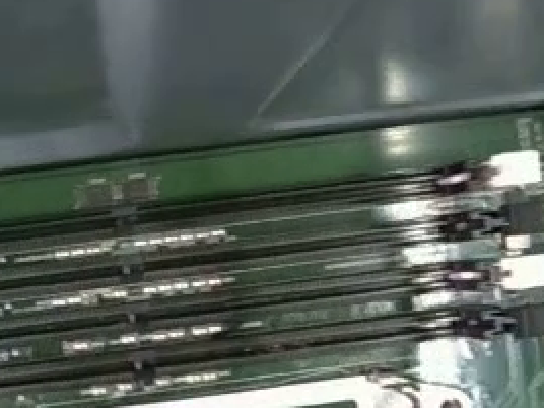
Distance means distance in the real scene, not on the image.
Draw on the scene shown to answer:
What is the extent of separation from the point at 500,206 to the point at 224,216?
0.06 metres

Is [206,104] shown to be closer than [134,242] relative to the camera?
Yes

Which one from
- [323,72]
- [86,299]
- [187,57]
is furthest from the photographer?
[86,299]

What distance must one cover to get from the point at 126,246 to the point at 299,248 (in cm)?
3.7

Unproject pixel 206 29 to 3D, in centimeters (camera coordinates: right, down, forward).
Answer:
(-0.8, -2.1, 10.1)

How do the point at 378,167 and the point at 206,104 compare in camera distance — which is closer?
the point at 206,104

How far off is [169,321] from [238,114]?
0.05m

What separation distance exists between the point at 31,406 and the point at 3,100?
7.4 centimetres

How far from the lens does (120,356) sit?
0.556ft

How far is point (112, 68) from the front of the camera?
114 mm

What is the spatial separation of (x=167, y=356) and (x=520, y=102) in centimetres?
9.4

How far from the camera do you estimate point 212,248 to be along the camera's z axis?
0.17 meters

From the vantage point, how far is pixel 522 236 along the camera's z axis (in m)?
0.17

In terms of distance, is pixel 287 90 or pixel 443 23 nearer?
pixel 443 23

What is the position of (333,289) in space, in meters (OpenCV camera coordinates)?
(0.013, 0.019, 0.178)

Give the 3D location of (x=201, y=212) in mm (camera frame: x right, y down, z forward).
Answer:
(-15, 2, 175)

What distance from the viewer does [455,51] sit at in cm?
13.1

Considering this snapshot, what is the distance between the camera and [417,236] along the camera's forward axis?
18.1cm

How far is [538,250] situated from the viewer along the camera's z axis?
0.564 ft

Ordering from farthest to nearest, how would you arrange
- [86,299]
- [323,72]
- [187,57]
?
[86,299], [323,72], [187,57]

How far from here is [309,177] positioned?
0.18m

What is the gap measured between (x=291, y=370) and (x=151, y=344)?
3.1 centimetres

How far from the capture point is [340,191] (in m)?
0.18
